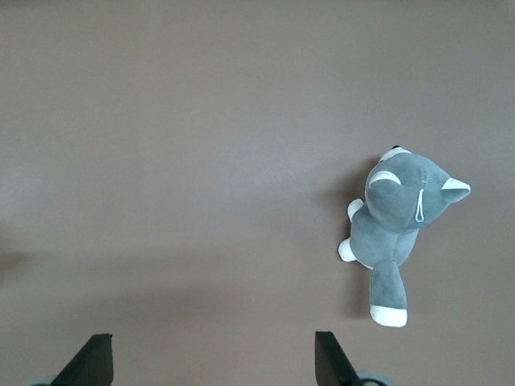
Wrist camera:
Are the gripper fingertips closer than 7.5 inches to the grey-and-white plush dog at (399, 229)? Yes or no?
No

